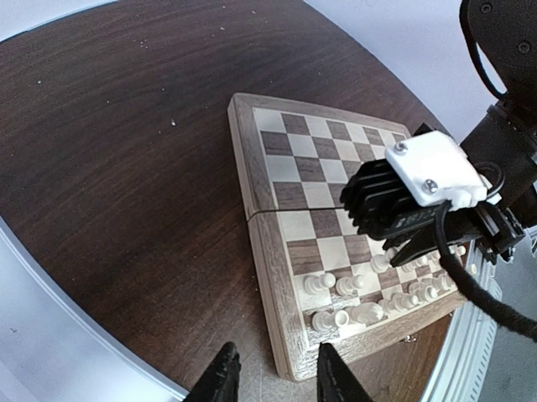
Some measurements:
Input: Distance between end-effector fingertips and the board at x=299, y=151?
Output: 0.226 meters
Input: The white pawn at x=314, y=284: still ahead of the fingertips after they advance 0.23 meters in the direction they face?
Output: no
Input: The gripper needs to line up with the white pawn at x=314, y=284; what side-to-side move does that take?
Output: right: 0.029 meters
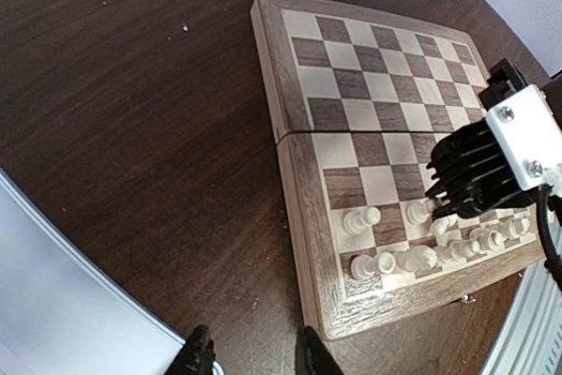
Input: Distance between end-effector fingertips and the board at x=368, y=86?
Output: 0.248 meters
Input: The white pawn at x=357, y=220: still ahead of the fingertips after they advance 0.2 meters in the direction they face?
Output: no
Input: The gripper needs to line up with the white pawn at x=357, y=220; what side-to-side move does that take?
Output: right: 0.070 meters
